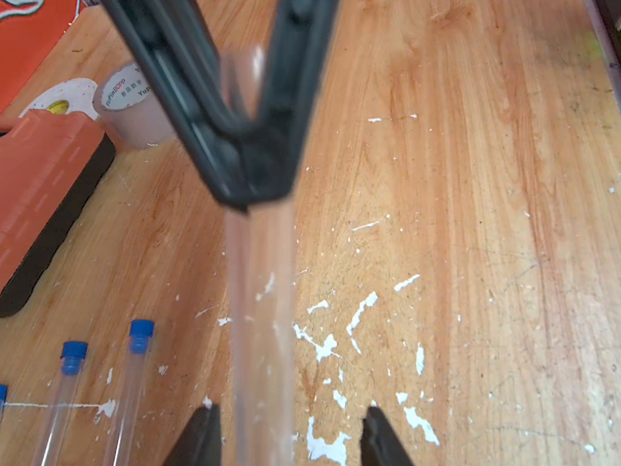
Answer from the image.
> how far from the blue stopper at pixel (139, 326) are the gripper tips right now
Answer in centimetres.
21.9 centimetres.
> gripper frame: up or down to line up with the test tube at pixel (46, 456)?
Down.
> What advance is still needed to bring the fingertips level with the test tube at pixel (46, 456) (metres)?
0.096 metres.
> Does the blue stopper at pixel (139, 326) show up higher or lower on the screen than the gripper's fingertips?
Higher.
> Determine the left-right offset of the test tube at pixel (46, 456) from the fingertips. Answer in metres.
Left by 0.168 metres.
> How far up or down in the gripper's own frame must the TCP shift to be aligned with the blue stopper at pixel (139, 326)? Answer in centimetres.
Down by 10.8 centimetres.
